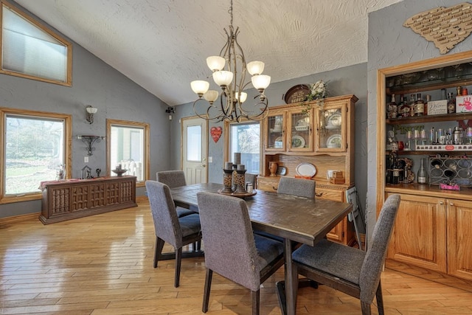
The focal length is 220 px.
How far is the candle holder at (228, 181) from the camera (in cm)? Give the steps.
Edge pixels: (228, 169), (227, 193)
Actual size ≈ 24.5 cm
Size in pixels = √((228 - 227)² + (193 - 169)²) = 24 px
Depth = focal length × actual size / size in pixels = 220 × 24.5 / 24 = 224.6 cm
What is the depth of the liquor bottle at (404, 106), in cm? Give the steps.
Edge pixels: (403, 94), (403, 117)
Actual size ≈ 26.3 cm
Size in pixels = 117 - 94 = 23 px
Depth = focal length × actual size / size in pixels = 220 × 26.3 / 23 = 251.6 cm
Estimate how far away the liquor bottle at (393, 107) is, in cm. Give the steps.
Edge pixels: (392, 94), (392, 118)
Actual size ≈ 28.3 cm
Size in pixels = 118 - 94 = 24 px
Depth = focal length × actual size / size in pixels = 220 × 28.3 / 24 = 259.4 cm
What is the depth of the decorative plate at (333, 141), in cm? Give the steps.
Edge pixels: (326, 141), (341, 141)
Actual size ≈ 20.7 cm
Size in pixels = 341 - 326 = 15 px
Depth = focal length × actual size / size in pixels = 220 × 20.7 / 15 = 303.6 cm
